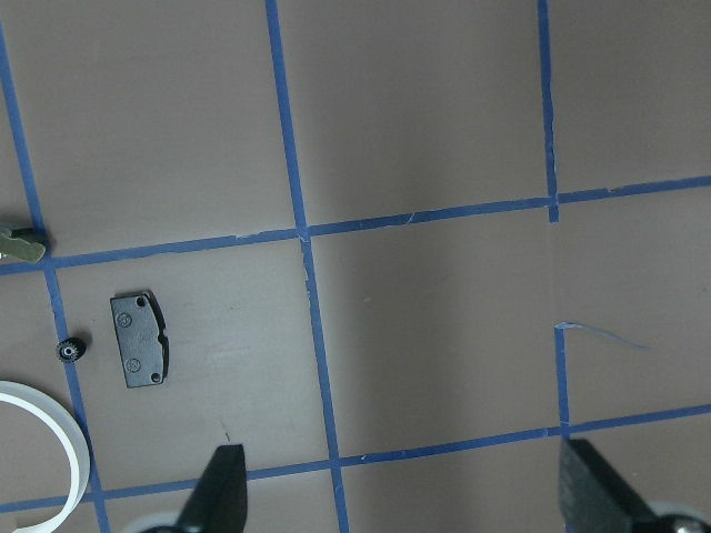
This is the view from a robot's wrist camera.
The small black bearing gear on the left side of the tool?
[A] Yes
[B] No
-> A
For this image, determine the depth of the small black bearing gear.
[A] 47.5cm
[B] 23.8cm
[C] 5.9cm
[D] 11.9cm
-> A
